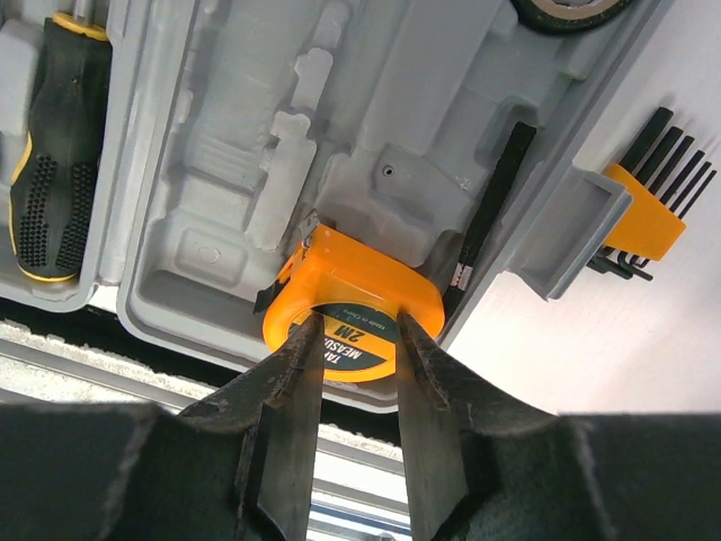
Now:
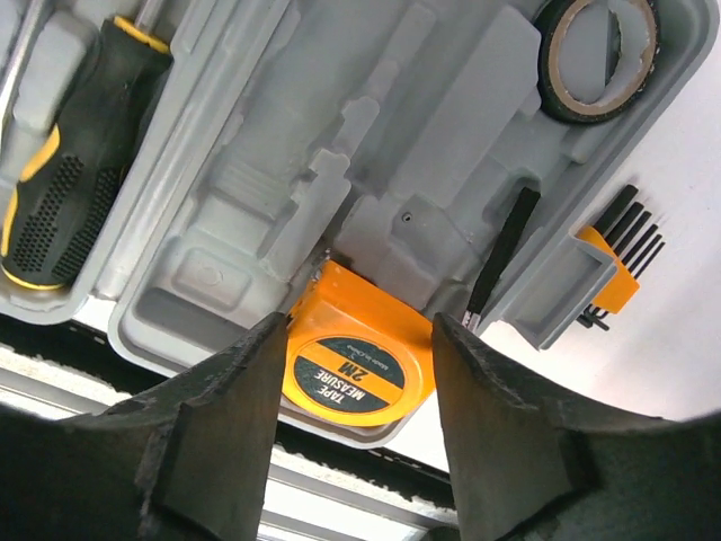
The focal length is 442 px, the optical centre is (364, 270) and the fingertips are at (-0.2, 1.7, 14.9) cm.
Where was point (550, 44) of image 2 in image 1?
out of view
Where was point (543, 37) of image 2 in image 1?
out of view
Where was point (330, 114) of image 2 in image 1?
[289, 74]
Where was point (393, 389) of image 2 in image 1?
[390, 346]
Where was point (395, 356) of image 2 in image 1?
[392, 316]
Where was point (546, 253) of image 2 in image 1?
[549, 190]
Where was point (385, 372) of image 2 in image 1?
[382, 331]
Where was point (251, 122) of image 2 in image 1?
[211, 95]
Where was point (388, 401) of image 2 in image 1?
[384, 358]
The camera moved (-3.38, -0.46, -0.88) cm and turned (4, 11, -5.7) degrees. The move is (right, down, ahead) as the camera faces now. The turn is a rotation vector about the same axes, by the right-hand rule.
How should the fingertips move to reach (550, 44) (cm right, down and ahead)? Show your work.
Same point in image 1: out of view, so can't triangulate
Depth by eye ≈ 13.6 cm
Right of the camera = (x - centre x) × depth / focal length = (550 - 364) × 13.6 / 442 = 5.7 cm
Down from the camera = (y - centre y) × depth / focal length = (44 - 270) × 13.6 / 442 = -7.0 cm
From the fingertips = (right, down, depth) - fingertips = (5.7, -7.0, 13.6) - (-0.2, 1.7, 14.9) = (5.9, -8.7, -1.3) cm
Is that point where the fingertips would close? no
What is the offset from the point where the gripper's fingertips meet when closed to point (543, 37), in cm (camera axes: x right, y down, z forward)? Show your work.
Same point in image 1: out of view, so can't triangulate
Depth by eye ≈ 13.6 cm
Right of the camera = (x - centre x) × depth / focal length = (543 - 364) × 13.6 / 442 = 5.5 cm
Down from the camera = (y - centre y) × depth / focal length = (37 - 270) × 13.6 / 442 = -7.2 cm
From the fingertips = (right, down, depth) - fingertips = (5.5, -7.2, 13.6) - (-0.2, 1.7, 14.9) = (5.7, -8.9, -1.3) cm
Is that point where the fingertips would close? no
